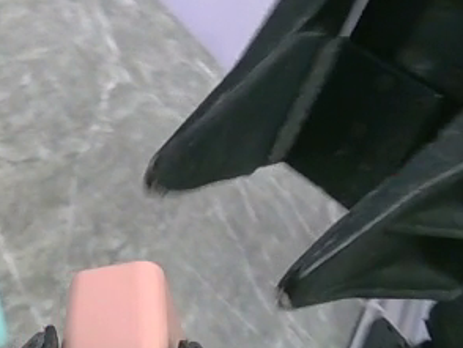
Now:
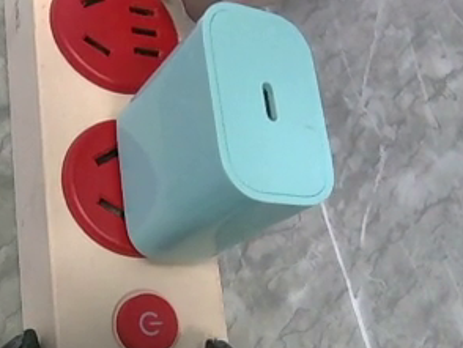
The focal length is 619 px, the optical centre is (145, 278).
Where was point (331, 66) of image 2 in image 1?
[42, 257]
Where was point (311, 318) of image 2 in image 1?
out of view
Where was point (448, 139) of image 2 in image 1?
hidden
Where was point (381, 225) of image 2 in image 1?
hidden
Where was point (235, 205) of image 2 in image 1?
out of view
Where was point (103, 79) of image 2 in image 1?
out of view
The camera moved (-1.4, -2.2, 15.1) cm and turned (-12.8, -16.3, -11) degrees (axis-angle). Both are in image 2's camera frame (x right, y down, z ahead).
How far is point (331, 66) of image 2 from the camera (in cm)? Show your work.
In image 1: (42, 257)
Lens distortion: small
Without the rotation = (42, 257) rotated by (12.8, 16.3, 11) degrees = (238, 113)
Disparity in x = 238 − 331 = -93 px
Pixels from centre = 238 − 145 = 93 px
Depth = (focal length × move right − pixels from centre × move ahead) / disparity = (619 × (-1.4) − 93 × 15.1) / (-93) = (-866.6 − 1404.3) / (-93) = -2270.9 / (-93) = 24.4 cm
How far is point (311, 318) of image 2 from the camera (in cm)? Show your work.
In image 1: out of view, so can't triangulate
Depth by eye ≈ 20.6 cm
